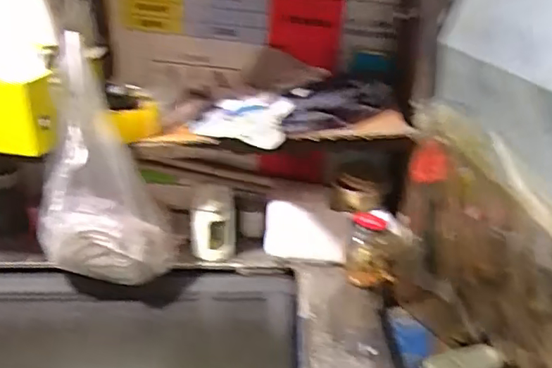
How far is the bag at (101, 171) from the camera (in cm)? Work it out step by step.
Edge pixels: (61, 35), (173, 265)
Actual span ≈ 41.1 cm
Span in pixels = √((173 - 61)² + (265 - 35)²) = 256 px
Focal length ≈ 550 px
Distance = focal length × actual span / span in pixels = 550 × 41.1 / 256 = 88.3 cm
